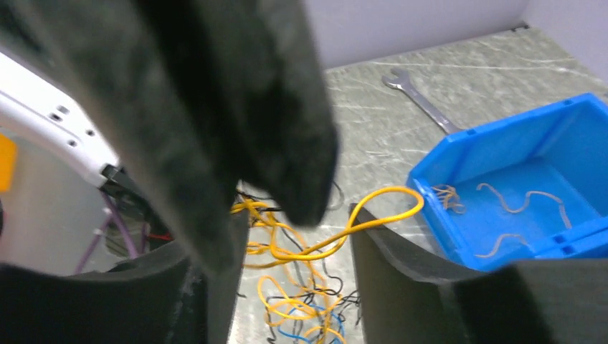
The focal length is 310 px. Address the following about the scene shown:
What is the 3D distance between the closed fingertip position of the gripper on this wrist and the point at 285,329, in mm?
271

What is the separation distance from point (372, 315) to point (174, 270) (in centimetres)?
4.9

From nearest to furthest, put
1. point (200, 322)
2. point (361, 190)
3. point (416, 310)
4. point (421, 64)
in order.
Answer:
point (416, 310) → point (200, 322) → point (361, 190) → point (421, 64)

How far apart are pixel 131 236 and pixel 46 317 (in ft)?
1.486

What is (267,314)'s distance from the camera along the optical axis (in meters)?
0.372

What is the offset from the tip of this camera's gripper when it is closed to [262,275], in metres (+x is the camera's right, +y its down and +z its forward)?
(-0.055, 0.116, 0.250)

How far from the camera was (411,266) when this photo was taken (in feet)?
0.244

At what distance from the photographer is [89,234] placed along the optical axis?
0.444 metres

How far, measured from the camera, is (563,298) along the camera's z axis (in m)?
0.031

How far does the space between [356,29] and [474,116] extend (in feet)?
0.909

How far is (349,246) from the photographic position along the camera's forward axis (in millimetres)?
412

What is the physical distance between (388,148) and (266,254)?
25.0 cm

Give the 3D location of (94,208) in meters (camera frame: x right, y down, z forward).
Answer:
(-0.328, 0.057, 0.470)

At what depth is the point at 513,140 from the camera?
40.0 centimetres

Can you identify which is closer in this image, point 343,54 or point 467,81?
point 467,81

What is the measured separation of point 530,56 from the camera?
59.9cm

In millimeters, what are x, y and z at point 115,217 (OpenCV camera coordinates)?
(-280, 67, 444)

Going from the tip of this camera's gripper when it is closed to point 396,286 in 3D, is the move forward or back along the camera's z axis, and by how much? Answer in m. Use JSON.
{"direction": "back", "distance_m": 0.091}

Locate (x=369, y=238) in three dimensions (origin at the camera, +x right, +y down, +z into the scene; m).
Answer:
(0.019, 0.021, 0.099)

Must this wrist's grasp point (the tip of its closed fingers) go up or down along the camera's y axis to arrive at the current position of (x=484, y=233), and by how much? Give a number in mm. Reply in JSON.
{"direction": "down", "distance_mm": 63}

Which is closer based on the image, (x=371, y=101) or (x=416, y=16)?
(x=371, y=101)

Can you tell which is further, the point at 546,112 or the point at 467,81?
the point at 467,81

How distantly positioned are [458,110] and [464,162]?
167 mm

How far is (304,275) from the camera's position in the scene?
39.5 centimetres

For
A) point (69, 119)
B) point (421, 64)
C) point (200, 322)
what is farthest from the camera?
point (421, 64)

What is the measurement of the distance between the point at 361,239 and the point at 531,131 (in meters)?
0.410

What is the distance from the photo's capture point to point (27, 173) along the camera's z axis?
522mm
